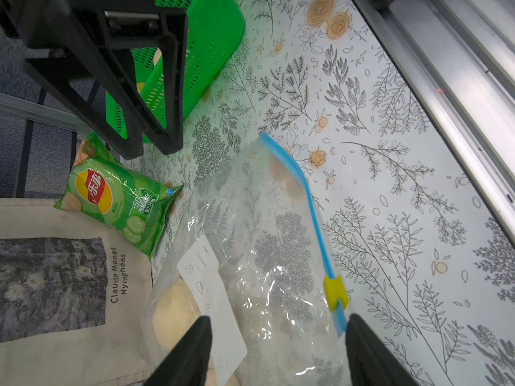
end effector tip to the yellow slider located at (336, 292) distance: 15 centimetres
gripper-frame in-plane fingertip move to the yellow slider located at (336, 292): 6 centimetres right / 9 centimetres down
